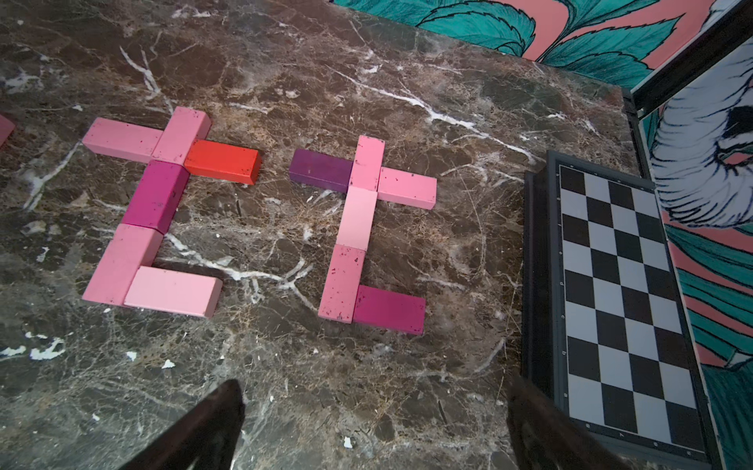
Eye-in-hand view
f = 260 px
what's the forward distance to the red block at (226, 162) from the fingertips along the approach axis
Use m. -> 0.192 meters.
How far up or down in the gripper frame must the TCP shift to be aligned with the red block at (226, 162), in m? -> Up 0.039 meters.
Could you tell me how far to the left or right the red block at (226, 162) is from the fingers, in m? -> Left 0.142 meters.
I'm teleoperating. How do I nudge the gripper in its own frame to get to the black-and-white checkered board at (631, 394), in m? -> Right 0.205 meters, down 0.107 meters, forward 0.076 meters.
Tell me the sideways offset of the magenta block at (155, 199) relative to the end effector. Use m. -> Left 0.191 meters.
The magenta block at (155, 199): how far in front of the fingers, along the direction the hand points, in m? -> 0.156 meters.
